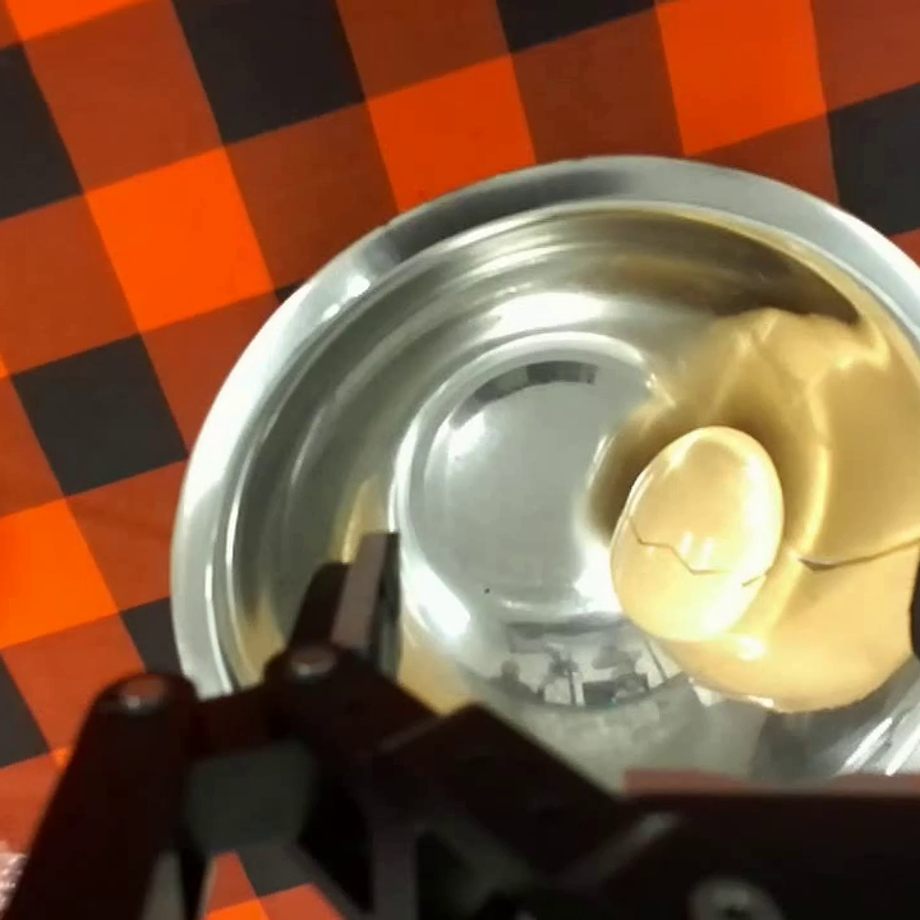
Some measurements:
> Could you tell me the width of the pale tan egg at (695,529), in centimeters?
4.7 centimeters.
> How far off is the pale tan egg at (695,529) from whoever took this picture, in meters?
0.272 meters.
